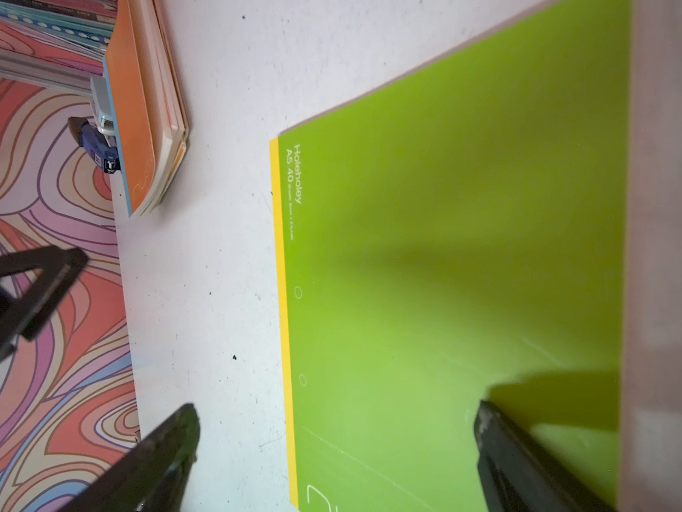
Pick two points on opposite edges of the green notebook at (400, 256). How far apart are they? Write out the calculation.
Real size ≈ 15.3 cm
Endpoints: (277, 256), (623, 256)
Apparent size = 623 - 277 = 346 px
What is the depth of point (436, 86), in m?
0.10
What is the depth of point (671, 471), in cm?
7.2
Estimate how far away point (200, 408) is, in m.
0.32
